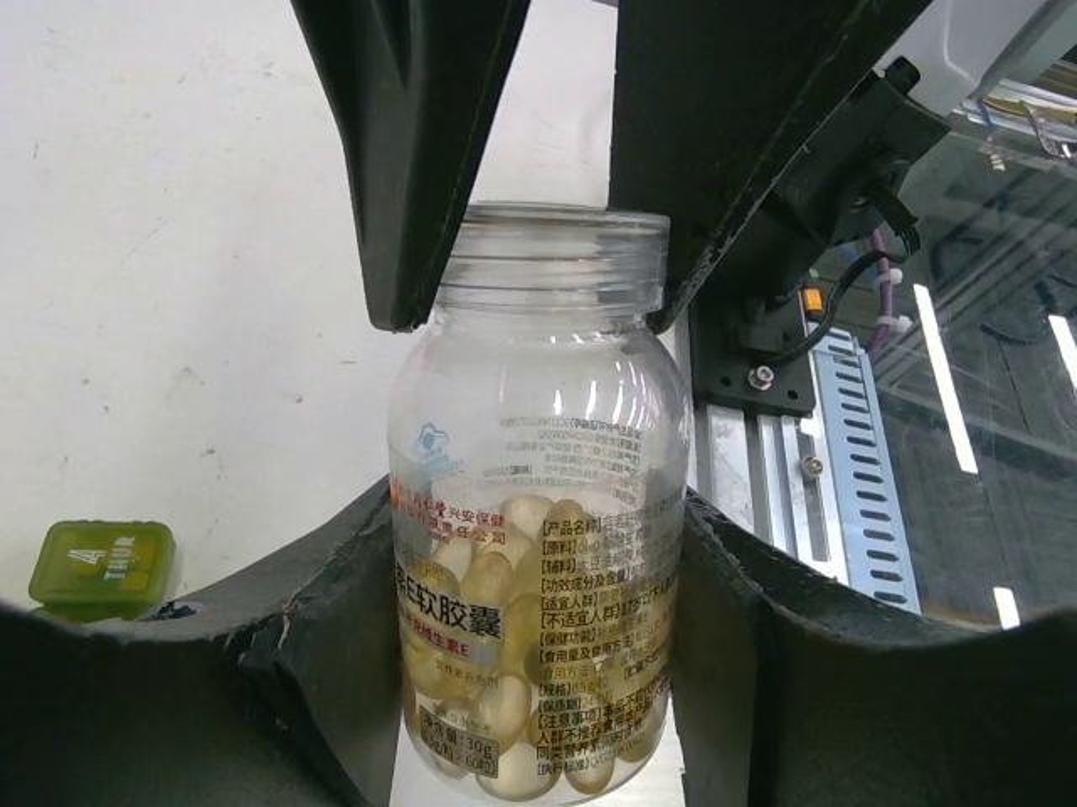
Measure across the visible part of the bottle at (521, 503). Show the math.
Real size ≈ 4.6 cm
Edges: (393, 499), (682, 509)
Apparent size = √((682 − 393)² + (509 − 499)²) = 289 px
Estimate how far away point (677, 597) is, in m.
0.113
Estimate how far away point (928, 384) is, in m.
0.402
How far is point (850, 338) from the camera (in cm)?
40.7
